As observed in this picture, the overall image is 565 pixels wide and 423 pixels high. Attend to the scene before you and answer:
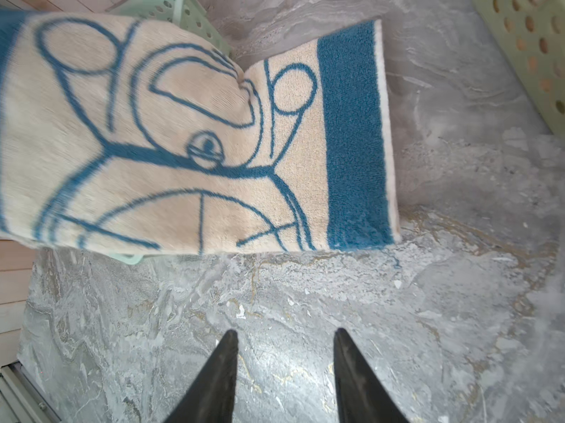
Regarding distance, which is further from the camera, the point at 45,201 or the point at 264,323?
the point at 264,323

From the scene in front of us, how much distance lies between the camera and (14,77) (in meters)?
0.155

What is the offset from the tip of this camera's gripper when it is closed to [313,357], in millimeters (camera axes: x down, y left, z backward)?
(71, -27, -114)

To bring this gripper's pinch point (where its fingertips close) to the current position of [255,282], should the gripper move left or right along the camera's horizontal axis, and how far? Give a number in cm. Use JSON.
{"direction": "left", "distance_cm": 2.8}

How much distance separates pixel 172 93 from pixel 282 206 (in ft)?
0.427

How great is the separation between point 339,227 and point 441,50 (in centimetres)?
15.2

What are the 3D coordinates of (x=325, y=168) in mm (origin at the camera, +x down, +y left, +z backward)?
(-34, -36, -198)

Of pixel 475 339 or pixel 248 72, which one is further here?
pixel 248 72

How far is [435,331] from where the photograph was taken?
16.9cm

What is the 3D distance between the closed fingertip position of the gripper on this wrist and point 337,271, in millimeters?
119

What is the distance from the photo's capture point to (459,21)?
17.6cm

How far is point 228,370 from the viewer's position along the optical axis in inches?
2.86

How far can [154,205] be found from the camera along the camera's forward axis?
0.191m

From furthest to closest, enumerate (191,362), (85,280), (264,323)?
(85,280)
(191,362)
(264,323)

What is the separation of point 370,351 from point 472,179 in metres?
0.142

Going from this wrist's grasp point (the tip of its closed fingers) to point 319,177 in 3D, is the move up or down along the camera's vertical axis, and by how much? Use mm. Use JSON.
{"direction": "up", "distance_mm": 76}

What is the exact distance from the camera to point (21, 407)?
1.604ft

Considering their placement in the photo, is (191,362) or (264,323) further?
(191,362)

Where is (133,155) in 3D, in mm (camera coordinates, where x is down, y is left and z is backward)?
(-41, 115, -184)

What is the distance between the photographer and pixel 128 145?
18.2cm

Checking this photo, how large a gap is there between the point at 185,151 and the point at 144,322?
9.59 inches

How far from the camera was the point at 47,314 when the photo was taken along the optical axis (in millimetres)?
470

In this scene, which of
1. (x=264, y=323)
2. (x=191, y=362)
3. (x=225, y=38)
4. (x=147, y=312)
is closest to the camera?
(x=264, y=323)

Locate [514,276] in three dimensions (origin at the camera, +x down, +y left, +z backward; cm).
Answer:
(3.9, -14.9, -15.1)

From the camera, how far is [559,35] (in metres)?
0.112

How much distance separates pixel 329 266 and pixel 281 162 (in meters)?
0.098

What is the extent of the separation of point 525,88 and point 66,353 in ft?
2.206
